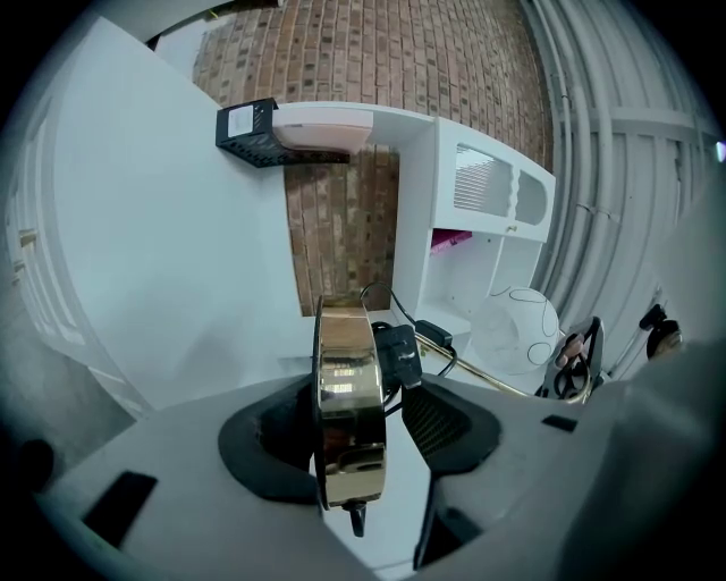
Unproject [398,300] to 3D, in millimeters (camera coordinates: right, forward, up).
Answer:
(147, 704, -47)

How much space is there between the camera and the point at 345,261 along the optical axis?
76.8cm

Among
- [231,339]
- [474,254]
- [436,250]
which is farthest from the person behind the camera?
[474,254]

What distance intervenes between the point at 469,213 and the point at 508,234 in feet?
0.699

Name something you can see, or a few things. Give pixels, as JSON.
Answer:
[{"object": "black cord", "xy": [449, 345]}, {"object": "white globe shade", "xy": [517, 329]}]

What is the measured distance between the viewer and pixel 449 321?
0.693 metres

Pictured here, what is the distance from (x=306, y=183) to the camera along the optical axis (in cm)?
59.3

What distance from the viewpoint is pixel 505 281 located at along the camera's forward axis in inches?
30.78

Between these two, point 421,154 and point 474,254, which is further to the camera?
point 474,254

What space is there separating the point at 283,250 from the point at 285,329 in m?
0.322

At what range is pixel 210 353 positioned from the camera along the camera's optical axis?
0.255m

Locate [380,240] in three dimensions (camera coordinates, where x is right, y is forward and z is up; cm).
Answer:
(7.7, 75.3, 22.1)

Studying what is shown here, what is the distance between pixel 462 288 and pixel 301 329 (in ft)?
2.429

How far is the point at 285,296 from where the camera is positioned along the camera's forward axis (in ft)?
2.209

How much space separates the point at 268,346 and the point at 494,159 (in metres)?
0.959

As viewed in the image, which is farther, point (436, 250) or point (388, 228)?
point (388, 228)

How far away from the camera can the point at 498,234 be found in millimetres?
477

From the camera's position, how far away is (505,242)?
75.4 centimetres
